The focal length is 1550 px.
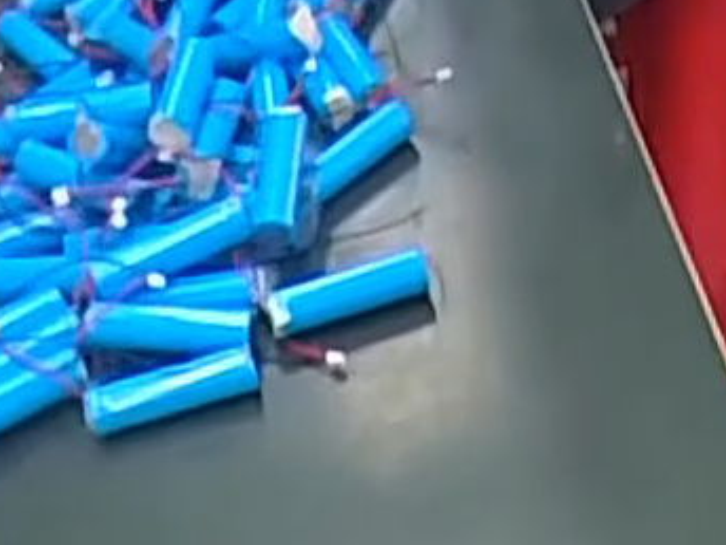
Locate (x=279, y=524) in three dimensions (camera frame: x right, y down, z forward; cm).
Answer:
(-2.8, 8.7, 54.1)

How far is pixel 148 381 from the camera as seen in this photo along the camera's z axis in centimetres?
45.9

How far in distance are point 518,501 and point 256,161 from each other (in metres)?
0.158

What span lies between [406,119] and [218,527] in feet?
0.501

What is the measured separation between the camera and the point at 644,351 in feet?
1.864

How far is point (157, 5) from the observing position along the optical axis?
0.587m

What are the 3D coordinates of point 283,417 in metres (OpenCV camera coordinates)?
(-0.026, 0.049, 0.530)

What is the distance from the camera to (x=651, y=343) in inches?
22.32

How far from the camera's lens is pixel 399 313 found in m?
0.492

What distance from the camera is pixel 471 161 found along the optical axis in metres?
0.545

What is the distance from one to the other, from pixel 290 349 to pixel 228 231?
0.041 metres

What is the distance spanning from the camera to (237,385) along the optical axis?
465 millimetres

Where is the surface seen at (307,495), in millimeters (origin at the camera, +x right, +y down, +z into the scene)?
(-19, 77, 541)

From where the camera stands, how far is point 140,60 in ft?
1.875

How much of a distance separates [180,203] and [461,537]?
16.0 centimetres

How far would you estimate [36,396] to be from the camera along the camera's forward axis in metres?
0.464

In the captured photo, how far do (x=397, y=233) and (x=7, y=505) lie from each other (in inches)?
5.79

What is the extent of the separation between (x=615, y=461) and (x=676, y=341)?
5.0cm
